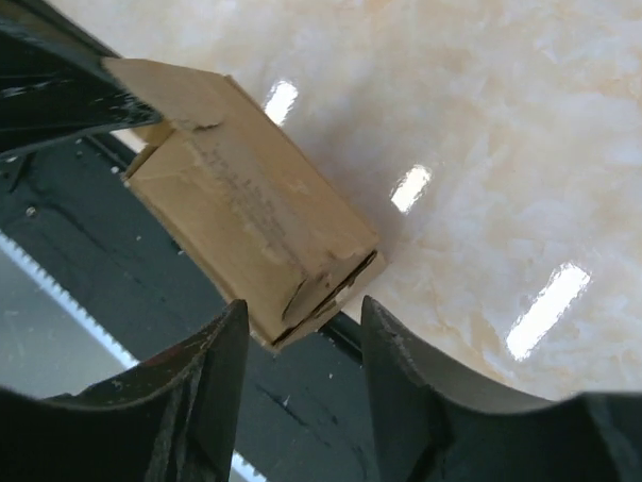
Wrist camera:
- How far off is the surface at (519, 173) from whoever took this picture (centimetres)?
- 24.3 centimetres
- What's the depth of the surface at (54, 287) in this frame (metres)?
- 0.348 metres
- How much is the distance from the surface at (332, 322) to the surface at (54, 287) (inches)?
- 9.6 inches
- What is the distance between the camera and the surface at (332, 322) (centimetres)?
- 28.2 centimetres
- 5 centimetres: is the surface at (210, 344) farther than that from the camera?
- Yes
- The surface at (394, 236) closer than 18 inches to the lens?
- Yes
